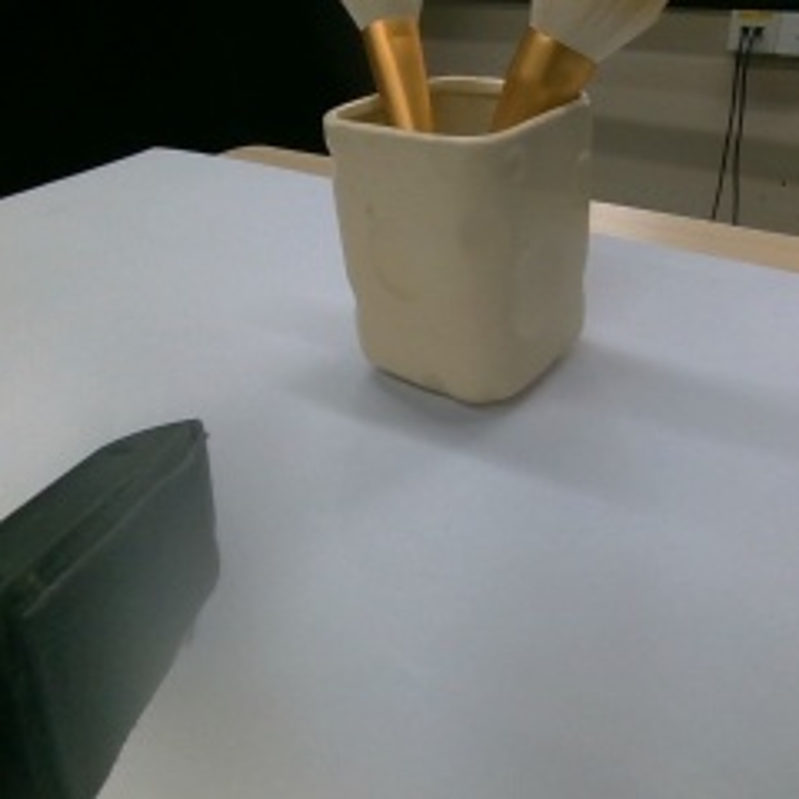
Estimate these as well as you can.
To grasp the cream square cup located at x=461, y=198, what opening width is needed, in centimetres? Format: JSON
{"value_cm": 10}

Can you measure the cream square cup located at x=461, y=198 to the white-bristled makeup brush located at x=540, y=81, in centimetres? Format: JSON
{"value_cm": 6}

